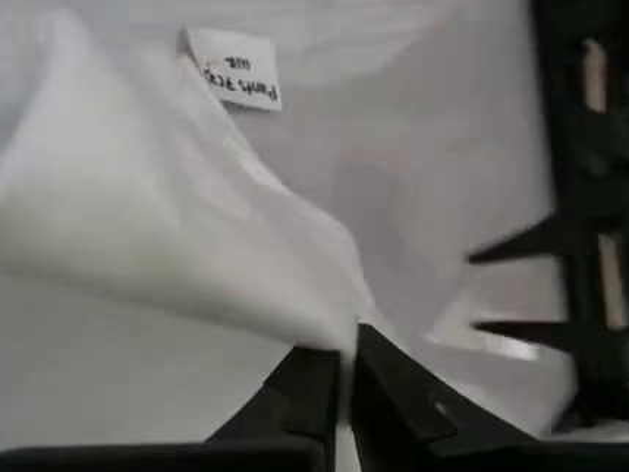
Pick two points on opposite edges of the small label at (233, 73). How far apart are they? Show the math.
Real size ≈ 3.4 cm
Edge pixels: (231, 104), (237, 32)
Size in the image = √((237 - 231)² + (104 - 32)²) = 72 px
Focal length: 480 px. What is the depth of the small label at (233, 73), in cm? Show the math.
Distance = focal length · real size / size in the image = 480 · 3.4 / 72 = 22.7 cm
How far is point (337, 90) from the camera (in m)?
0.269
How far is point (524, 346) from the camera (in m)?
0.452
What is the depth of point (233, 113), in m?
0.223
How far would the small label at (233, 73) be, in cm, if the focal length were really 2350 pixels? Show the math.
Distance = focal length · real size / size in the image = 2350 · 3.4 / 72 = 111.0 cm
